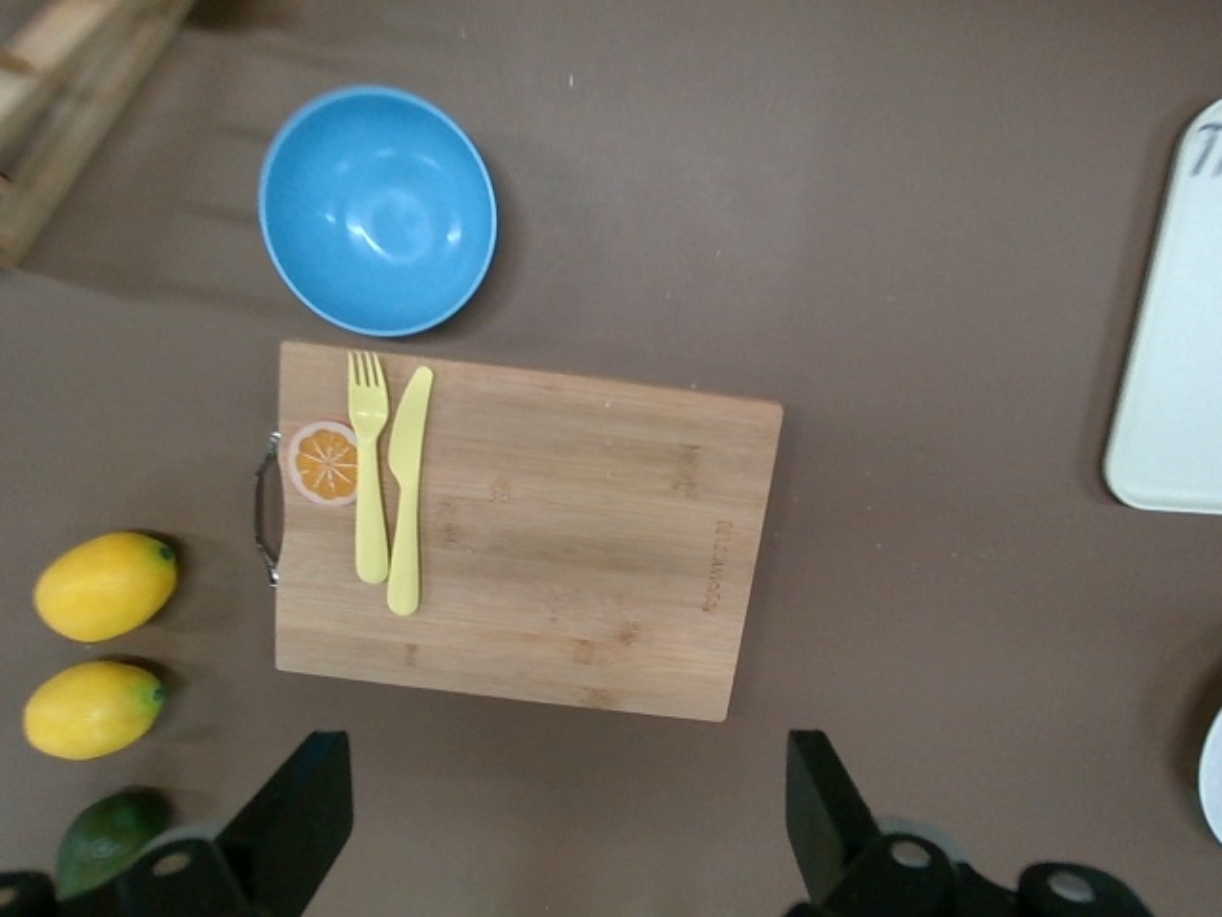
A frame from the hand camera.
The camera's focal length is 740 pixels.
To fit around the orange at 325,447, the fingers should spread five centimetres.
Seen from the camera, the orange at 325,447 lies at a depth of forty-nine centimetres.
